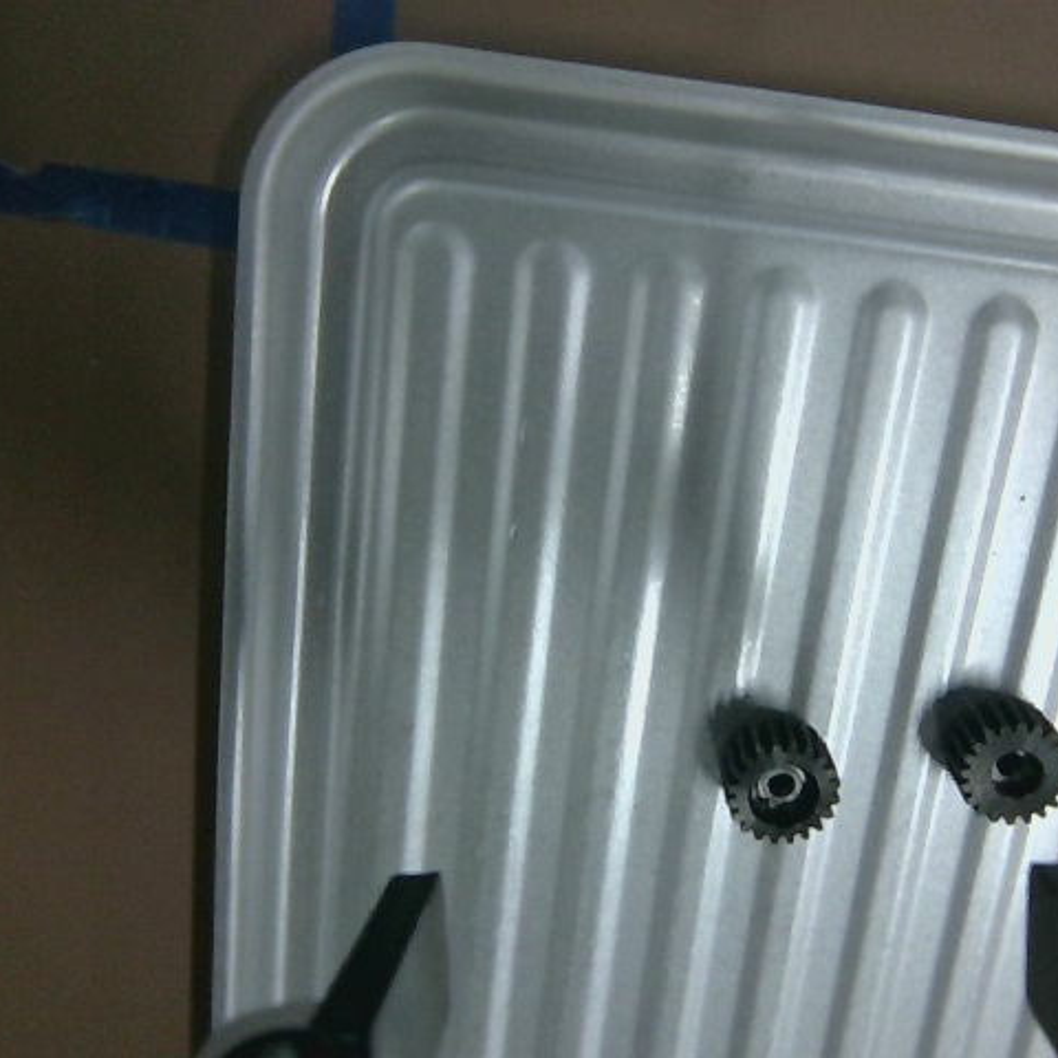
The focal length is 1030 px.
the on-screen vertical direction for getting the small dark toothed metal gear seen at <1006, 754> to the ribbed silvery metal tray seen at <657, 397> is up
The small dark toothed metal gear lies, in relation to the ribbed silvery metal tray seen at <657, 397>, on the right side of it in the image.
